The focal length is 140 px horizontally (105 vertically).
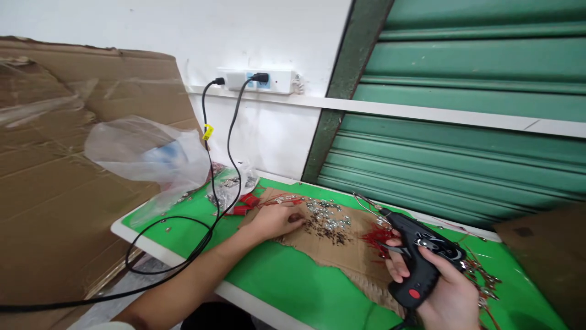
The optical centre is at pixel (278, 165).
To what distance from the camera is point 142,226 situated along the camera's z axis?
384 millimetres

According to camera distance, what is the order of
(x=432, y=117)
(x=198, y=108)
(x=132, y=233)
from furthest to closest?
(x=198, y=108), (x=132, y=233), (x=432, y=117)

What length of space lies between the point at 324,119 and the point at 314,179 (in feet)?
0.918

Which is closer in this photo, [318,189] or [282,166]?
[318,189]

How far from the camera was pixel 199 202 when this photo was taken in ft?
1.454

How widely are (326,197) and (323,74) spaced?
42.6cm

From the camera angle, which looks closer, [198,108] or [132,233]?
[132,233]

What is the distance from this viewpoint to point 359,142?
38.6 centimetres

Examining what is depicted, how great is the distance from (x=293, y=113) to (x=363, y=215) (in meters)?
0.423

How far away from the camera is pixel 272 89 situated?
0.306 metres

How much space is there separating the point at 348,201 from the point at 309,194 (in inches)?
4.95

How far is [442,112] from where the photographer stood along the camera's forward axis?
0.939ft

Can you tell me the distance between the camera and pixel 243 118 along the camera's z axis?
44.0cm

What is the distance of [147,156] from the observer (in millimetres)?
392

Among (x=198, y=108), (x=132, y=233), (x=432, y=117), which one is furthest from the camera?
(x=198, y=108)

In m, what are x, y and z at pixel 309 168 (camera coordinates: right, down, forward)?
(0.108, 0.014, 0.497)

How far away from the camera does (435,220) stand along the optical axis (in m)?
0.419

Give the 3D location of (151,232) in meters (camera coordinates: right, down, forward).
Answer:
(-0.327, 0.227, 0.368)

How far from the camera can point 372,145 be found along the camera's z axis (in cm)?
38.2

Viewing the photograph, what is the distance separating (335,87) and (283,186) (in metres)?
0.380

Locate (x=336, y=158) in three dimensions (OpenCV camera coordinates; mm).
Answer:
(181, -32, 448)

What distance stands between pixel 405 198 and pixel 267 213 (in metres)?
0.463
